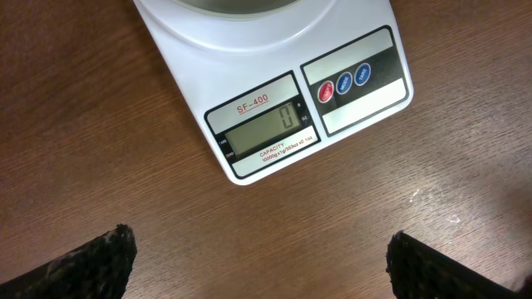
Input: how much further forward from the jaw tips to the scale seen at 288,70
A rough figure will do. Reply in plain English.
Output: About 12 centimeters along the axis.
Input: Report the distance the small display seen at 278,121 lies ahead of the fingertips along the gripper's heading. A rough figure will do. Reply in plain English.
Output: Something like 11 centimeters.
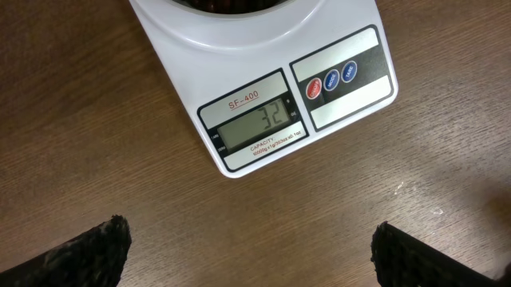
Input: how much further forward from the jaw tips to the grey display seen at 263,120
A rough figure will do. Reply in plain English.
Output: About 11 centimeters along the axis.
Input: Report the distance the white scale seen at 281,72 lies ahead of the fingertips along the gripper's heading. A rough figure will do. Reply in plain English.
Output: Something like 12 centimeters.
